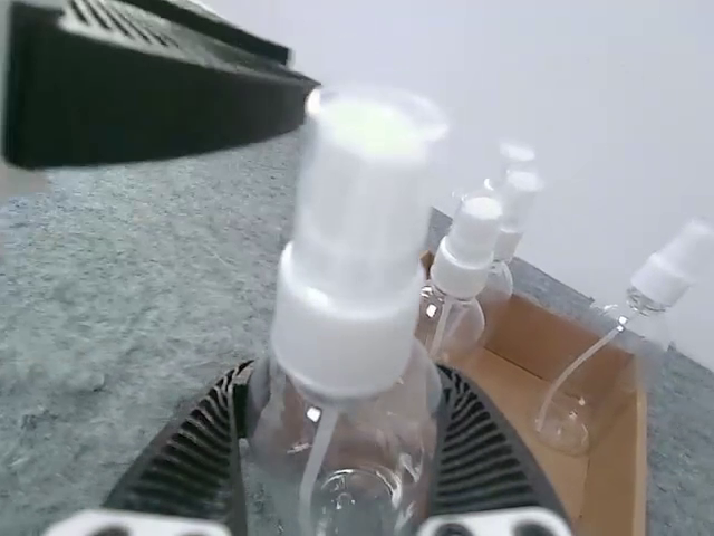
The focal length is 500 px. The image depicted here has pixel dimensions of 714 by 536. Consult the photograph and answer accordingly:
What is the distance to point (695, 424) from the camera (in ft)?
1.153

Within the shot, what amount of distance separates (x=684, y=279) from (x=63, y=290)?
0.329 metres

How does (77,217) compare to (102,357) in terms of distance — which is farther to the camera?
(77,217)

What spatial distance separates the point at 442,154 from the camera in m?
0.510

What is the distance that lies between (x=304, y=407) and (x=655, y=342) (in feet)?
0.753

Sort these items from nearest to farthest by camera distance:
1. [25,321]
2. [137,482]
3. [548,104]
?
[137,482]
[25,321]
[548,104]

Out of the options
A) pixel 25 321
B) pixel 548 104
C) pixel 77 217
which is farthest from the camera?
pixel 548 104

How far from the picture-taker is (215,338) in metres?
0.294

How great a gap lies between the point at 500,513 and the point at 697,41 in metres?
0.404

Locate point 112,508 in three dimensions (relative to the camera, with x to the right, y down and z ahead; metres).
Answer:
(-0.039, 0.037, 0.077)

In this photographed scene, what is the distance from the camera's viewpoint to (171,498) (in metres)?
0.082

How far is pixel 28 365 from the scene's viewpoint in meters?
0.246

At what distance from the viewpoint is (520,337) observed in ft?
1.111

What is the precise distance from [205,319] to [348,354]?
0.228 meters

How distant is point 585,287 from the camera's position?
46.2 cm

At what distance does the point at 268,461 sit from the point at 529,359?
0.871ft

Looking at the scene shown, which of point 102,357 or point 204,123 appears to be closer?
point 204,123

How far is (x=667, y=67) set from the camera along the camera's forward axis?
1.221 ft

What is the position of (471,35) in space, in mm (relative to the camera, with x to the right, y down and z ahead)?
(93, -210, 454)

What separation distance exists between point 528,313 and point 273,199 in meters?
0.241

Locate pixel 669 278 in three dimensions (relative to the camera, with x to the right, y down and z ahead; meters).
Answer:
(0.142, 0.004, 0.238)

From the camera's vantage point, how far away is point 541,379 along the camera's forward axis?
0.342 metres

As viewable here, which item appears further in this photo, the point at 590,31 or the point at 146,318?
the point at 590,31
